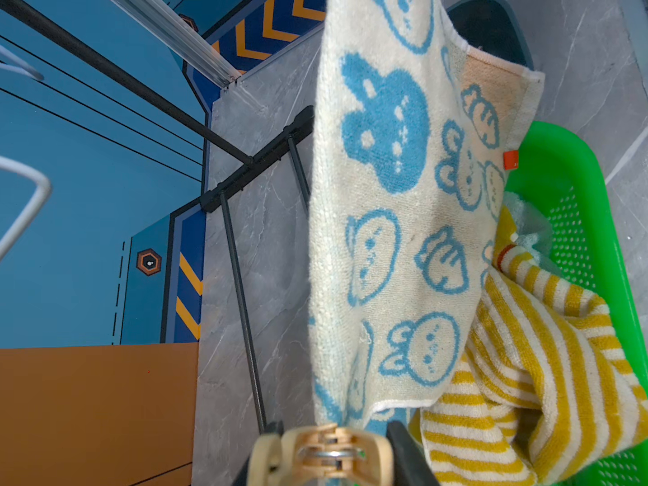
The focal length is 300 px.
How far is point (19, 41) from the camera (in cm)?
44.4
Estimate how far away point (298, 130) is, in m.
0.539
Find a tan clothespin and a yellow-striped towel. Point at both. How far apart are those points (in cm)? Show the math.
Tan clothespin: at (326, 458), depth ≈ 7.5 cm
Yellow-striped towel: at (546, 356), depth ≈ 21.0 cm
Offset across the image ≈ 14.8 cm
Depth offset = 21.0 − 7.5 = 13.5 cm
Straight-line distance = √(offset across the image² + depth offset²) = √(14.8² + 13.5²) = 20.0 cm
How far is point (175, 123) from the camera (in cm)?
64.7
